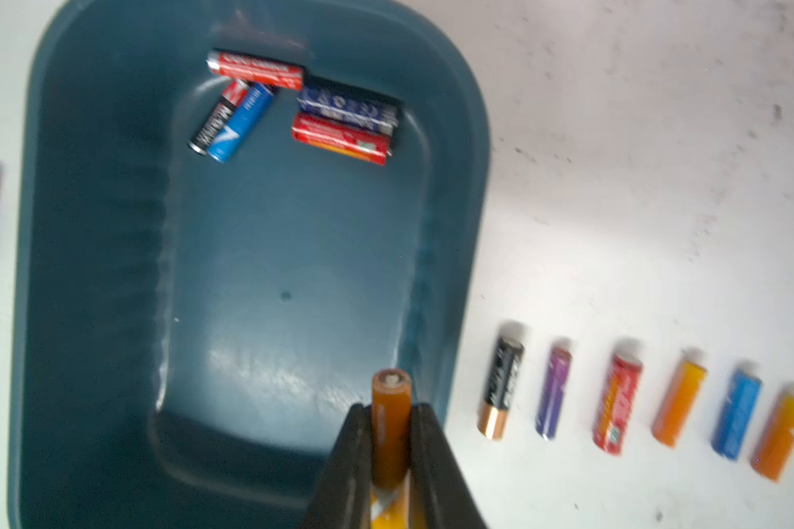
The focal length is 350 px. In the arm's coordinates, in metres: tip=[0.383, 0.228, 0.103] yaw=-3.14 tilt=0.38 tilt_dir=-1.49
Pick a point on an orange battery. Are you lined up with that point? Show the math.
Orange battery: pixel (389, 433)
Where the gripper would land: (383, 423)
Error right in the picture ≈ 0.001 m
Error up in the picture ≈ 0.005 m, ignoring height (the point only appears below the landing spot because of the viewpoint)
Picture right, in the arm's axes = (cos(yaw), sin(yaw)) = (cos(-3.14), sin(-3.14)) = (-1.000, -0.002)
Picture up, in the arm's axes = (-sin(yaw), cos(yaw)) = (0.002, -1.000)
Move = error right × picture right + error up × picture up = 0.001 × (-1.000, -0.002) + 0.005 × (0.002, -1.000) = (-0.001, -0.005) m
Goal = tip + move = (0.383, 0.228) + (-0.001, -0.005) = (0.382, 0.223) m
Distance to move = √((-0.001)² + (-0.005)²) = 0.005 m
Lined up (within 0.02 m)? 0.005 < 0.02, so yes
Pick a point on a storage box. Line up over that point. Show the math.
Storage box: pixel (262, 266)
Where the gripper would land: (383, 423)
Error right in the picture ≈ -0.068 m
Error up in the picture ≈ 0.023 m
Picture right, in the arm's axes = (cos(yaw), sin(yaw)) = (cos(-3.14), sin(-3.14)) = (-1.000, -0.002)
Picture up, in the arm's axes = (-sin(yaw), cos(yaw)) = (0.002, -1.000)
Move = error right × picture right + error up × picture up = -0.068 × (-1.000, -0.002) + 0.023 × (0.002, -1.000) = (0.068, -0.023) m
Goal = tip + move = (0.383, 0.228) + (0.068, -0.023) = (0.451, 0.205) m
Distance to move = √(0.068² + (-0.023)²) = 0.072 m
Lined up before the move (within 0.02 m)? 0.072 ≥ 0.02, so no
